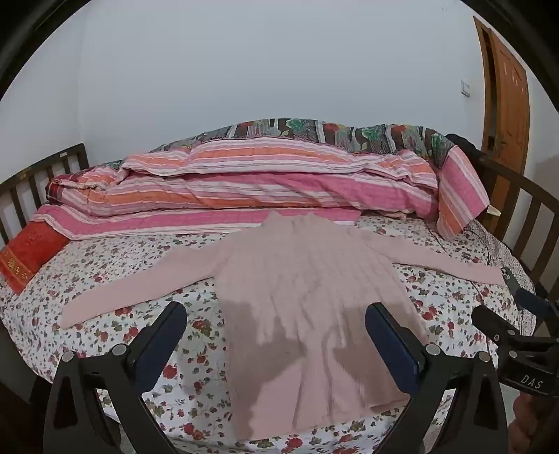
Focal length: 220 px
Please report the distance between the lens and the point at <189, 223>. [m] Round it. 0.59m
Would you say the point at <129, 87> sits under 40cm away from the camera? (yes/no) No
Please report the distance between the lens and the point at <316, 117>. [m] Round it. 0.72m
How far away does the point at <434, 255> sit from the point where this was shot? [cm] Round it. 46cm
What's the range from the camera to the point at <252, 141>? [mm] 609mm
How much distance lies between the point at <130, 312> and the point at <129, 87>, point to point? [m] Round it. 1.03m
